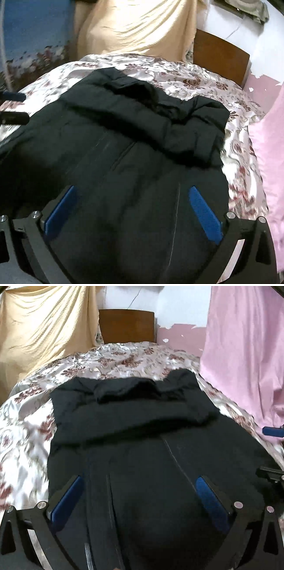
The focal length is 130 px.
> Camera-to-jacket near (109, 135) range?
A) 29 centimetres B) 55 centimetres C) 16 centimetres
A
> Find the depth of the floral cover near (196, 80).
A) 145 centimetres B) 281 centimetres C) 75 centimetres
C
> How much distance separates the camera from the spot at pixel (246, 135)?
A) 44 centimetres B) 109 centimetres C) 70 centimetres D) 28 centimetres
A
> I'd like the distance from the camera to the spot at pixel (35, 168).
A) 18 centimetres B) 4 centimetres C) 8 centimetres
A
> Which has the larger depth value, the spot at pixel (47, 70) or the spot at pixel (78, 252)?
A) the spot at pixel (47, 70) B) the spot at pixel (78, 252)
A
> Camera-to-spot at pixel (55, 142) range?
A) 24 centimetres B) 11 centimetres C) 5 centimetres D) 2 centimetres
A
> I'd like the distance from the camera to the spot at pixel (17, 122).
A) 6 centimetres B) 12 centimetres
B
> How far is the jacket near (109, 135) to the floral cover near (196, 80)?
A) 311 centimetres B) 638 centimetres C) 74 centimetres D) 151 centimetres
C
